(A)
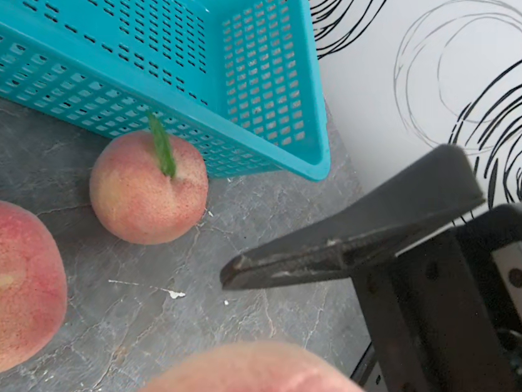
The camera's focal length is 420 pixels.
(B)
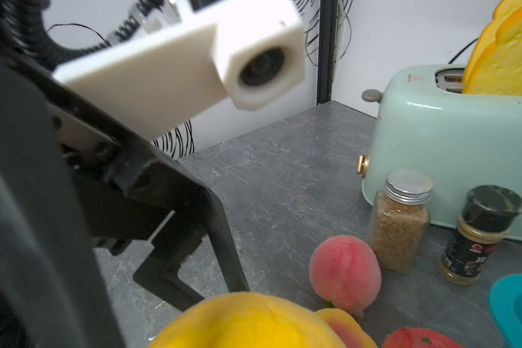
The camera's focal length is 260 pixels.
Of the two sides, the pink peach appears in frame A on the left.
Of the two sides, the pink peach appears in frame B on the right.
